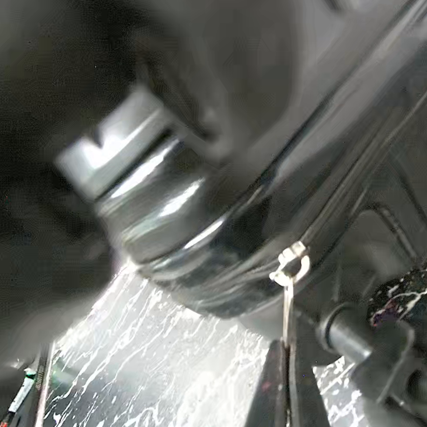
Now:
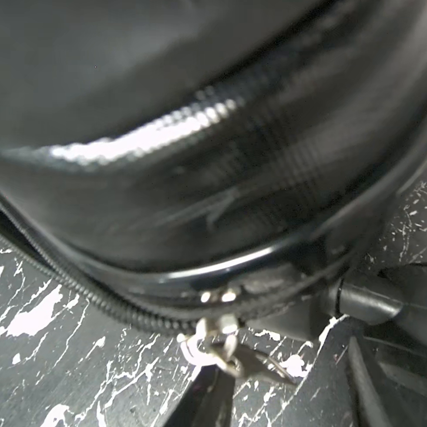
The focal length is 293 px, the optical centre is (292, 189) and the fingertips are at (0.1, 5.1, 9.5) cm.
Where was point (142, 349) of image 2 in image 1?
[260, 338]
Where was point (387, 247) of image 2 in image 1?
out of view
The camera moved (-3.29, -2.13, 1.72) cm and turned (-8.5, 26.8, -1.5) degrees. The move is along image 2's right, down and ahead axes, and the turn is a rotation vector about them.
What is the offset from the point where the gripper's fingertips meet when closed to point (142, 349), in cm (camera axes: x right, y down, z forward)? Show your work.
In image 1: (260, 338)
Lens distortion: small
With the camera's turn undone = (260, 338) rotated by (8.5, -26.8, 1.5) degrees = (105, 304)
Disparity in y = 304 - 349 = -45 px
Pixels from centre = 304 - 189 = 115 px
Depth = (focal length × move down - pixels from centre × move ahead) / disparity = (293 × (-2.13) - 115 × 1.72) / (-45) = (-624.09 - 197.8) / (-45) = -821.89 / (-45) = 18.3 cm
Right of the camera ≈ -9.3 cm
Down from the camera ≈ 9.3 cm
Offset = (right, down, depth) - fingertips = (-9.3, 9.3, 18.3) - (0.1, 5.1, 9.5) = (-9.4, 4.2, 8.8) cm
Is that point where the fingertips would close? no
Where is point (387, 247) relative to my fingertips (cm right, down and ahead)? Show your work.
In image 1: out of view, so can't triangulate
Estimated depth ≈ 17.3 cm
Right of the camera ≈ 5.6 cm
Down from the camera ≈ 3.2 cm
Offset = (right, down, depth) - fingertips = (5.6, 3.2, 17.3) - (0.1, 5.1, 9.5) = (5.5, -1.9, 7.8) cm
Is that point where the fingertips would close? no
